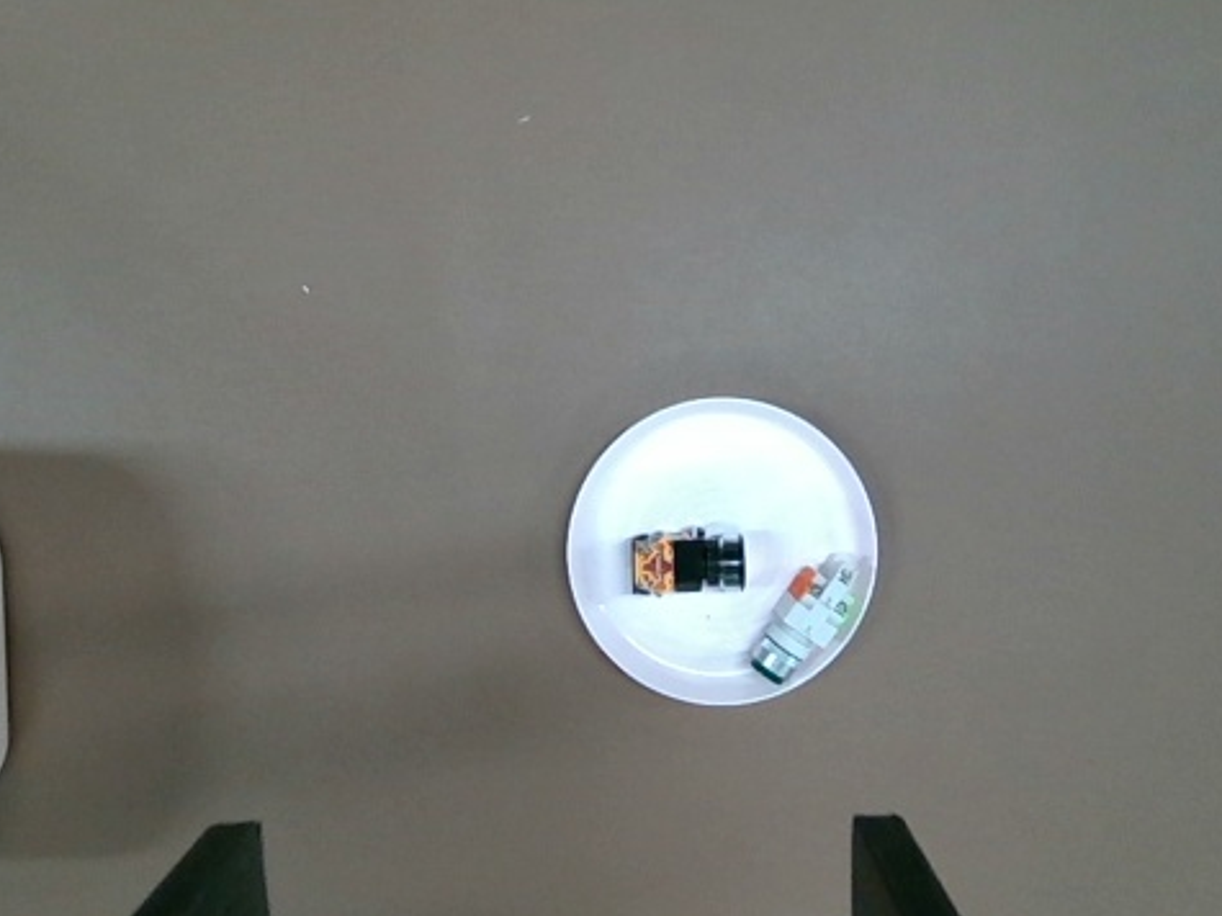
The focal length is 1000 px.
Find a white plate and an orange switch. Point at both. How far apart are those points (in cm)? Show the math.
White plate: at (721, 454), depth ~ 60.4 cm
Orange switch: at (683, 562), depth ~ 58.2 cm
Difference in the image plane ~ 6.8 cm
Depth difference = 60.4 - 58.2 = 2.2 cm
Distance = sqrt(difference in the image plane**2 + depth difference**2) = sqrt(6.8**2 + 2.2**2) = 7.1 cm
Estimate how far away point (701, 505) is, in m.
0.607
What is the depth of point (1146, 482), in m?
0.603
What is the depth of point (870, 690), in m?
0.614
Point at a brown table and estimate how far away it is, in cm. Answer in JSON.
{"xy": [312, 163], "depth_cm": 60.1}
